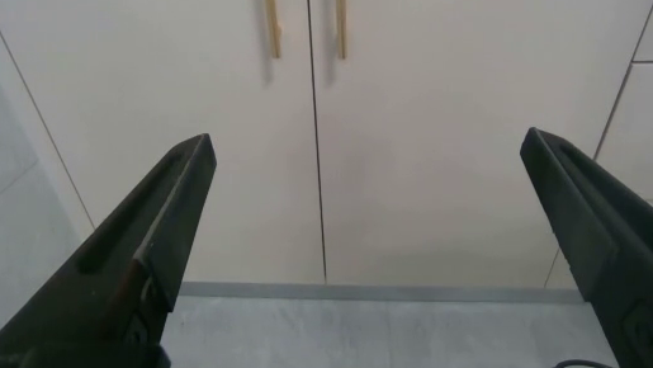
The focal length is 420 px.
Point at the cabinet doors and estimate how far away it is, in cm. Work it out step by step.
Pixel: (444, 121)
Edges: (317, 109), (610, 109)
Size in pixels = 610 − 317 = 293 px
True size ≈ 37.3 cm
Distance = focal length × true size ÷ size in pixels = 420 × 37.3 ÷ 293 = 53.5 cm
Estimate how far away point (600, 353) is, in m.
0.740
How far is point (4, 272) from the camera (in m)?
0.554
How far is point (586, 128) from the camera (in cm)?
54.3
